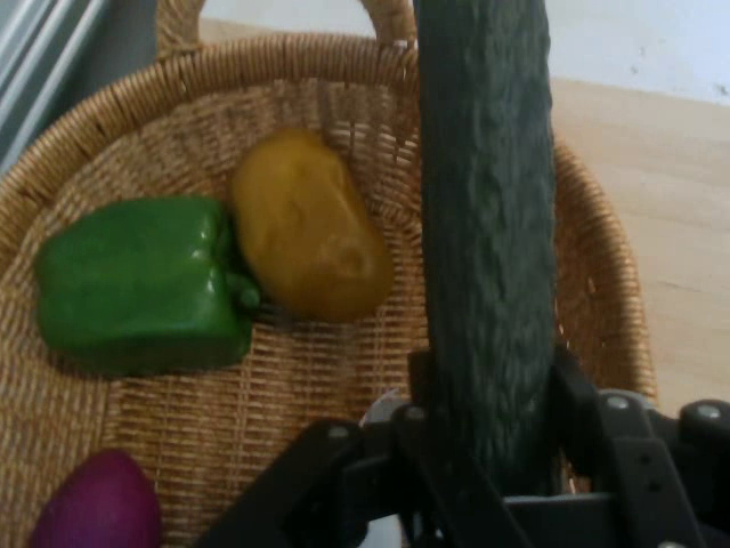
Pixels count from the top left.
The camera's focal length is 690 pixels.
Edge to edge, the yellow-brown potato spans 0.056 meters.
The wicker basket at [308, 67] lies at a distance from the long dark green cucumber at [488, 217] of about 0.173 meters.
The green bell pepper has a width of 0.083 meters.
Measured from the camera, the closer of the long dark green cucumber and the green bell pepper is the long dark green cucumber.
